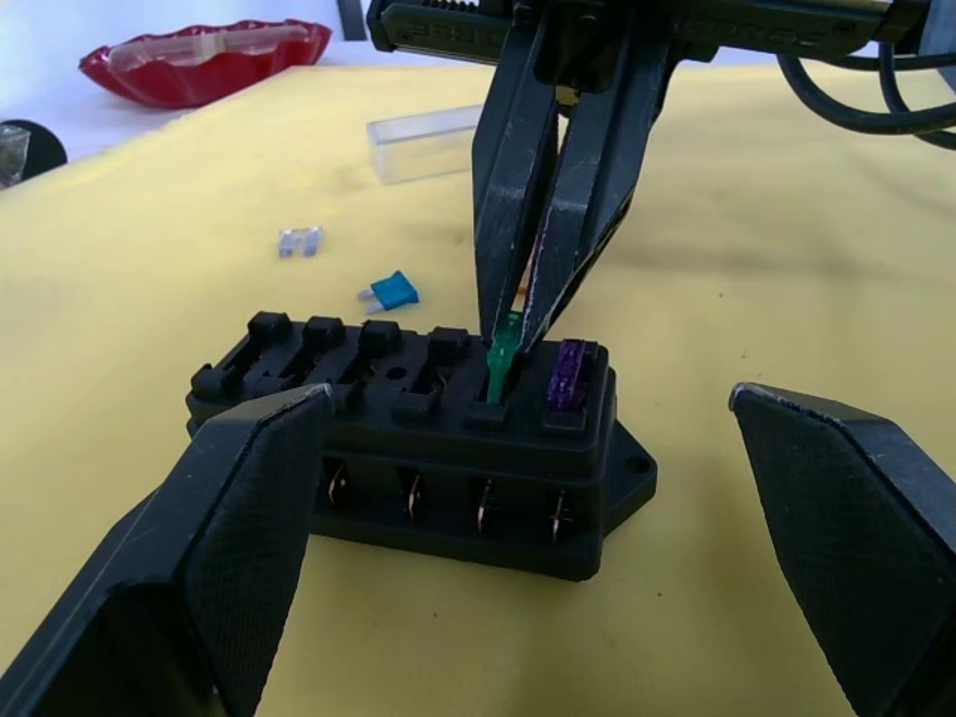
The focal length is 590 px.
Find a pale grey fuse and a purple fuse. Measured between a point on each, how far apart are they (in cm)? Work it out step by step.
Pale grey fuse: at (300, 239), depth ≈ 25.9 cm
Purple fuse: at (565, 375), depth ≈ 11.8 cm
Difference in the image plane ≈ 10.9 cm
Depth difference = 25.9 - 11.8 = 14.1 cm
Straight-line distance = sqrt(difference in the image plane^2 + depth difference^2) = sqrt(10.9^2 + 14.1^2) = 17.8 cm
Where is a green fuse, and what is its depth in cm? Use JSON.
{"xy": [504, 353], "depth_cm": 12.2}
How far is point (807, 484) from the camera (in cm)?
7.9
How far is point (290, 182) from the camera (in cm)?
32.8
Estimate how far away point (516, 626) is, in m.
0.11
